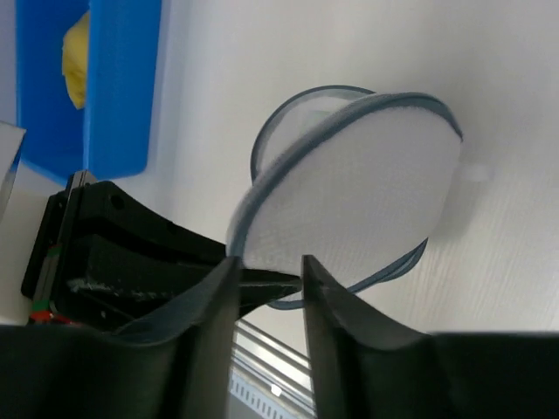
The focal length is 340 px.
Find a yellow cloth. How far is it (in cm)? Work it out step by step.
Position in the image: (74, 52)
Edges: (72, 102), (76, 22)
Apparent size = √((76 − 72)² + (102 − 22)²) = 80 px
True size ≈ 15.6 cm
Distance from the camera = focal length × true size ÷ apparent size = 340 × 15.6 ÷ 80 = 66.3 cm
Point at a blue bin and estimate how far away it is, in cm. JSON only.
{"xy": [106, 87], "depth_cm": 53.3}
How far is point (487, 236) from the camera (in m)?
0.328
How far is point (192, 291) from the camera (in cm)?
9.7
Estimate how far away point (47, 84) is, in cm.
69.8
